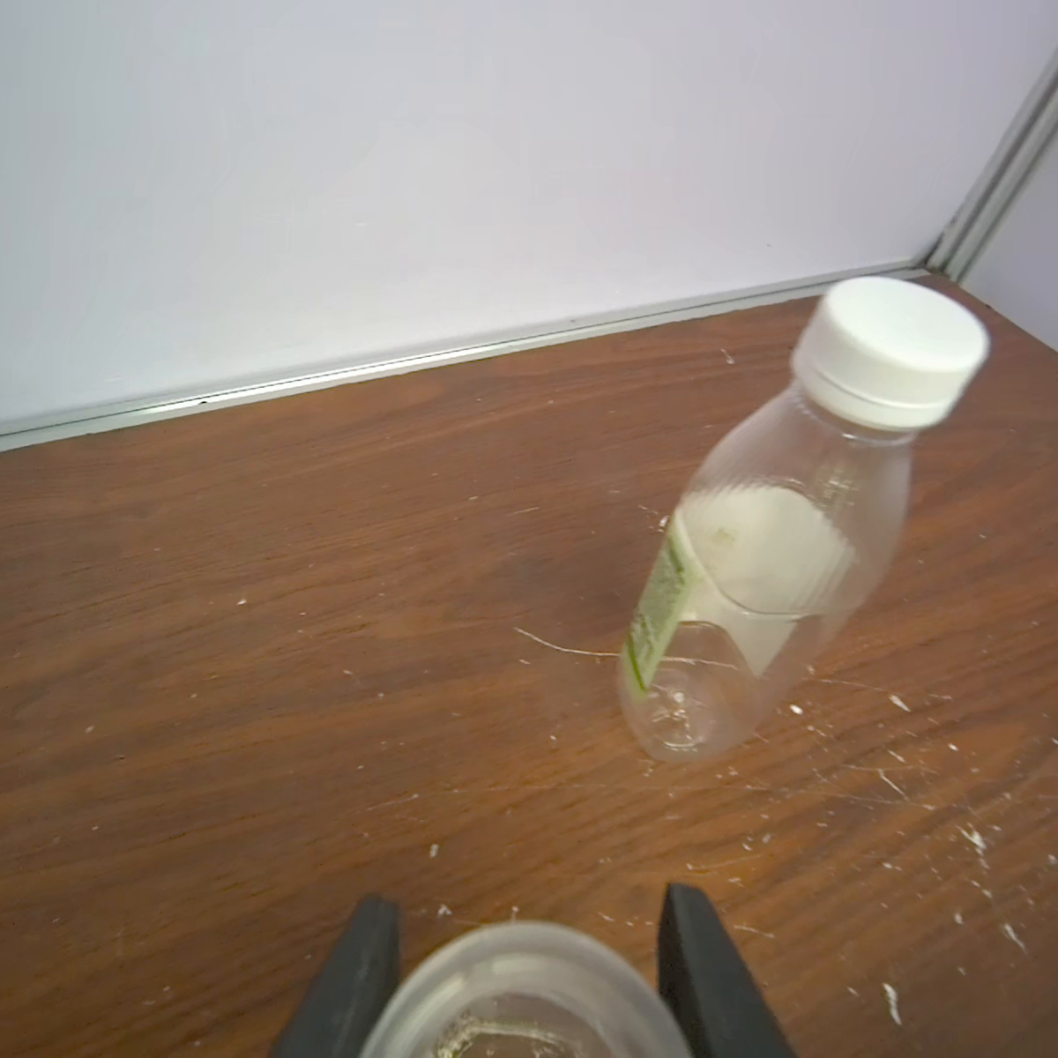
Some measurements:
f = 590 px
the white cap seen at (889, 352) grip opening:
41 mm
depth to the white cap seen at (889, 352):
143 mm
